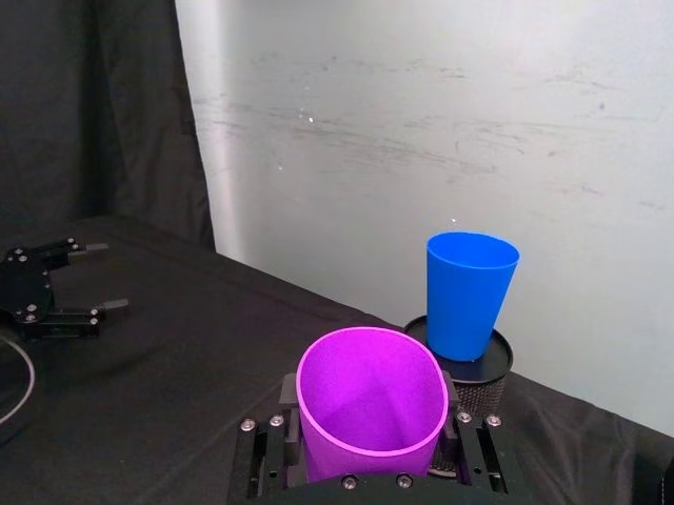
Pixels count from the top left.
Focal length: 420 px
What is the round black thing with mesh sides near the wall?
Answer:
It looks like a black mesh container turned upside down, with a flat surface on top.
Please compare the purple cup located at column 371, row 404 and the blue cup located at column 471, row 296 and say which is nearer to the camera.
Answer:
purple cup
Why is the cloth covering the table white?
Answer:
The cloth covering the table is actually black, not white.
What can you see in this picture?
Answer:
I can see two plastic cups, a black mesh container, two robot grippers, black cloth and a scuffed pale wall.
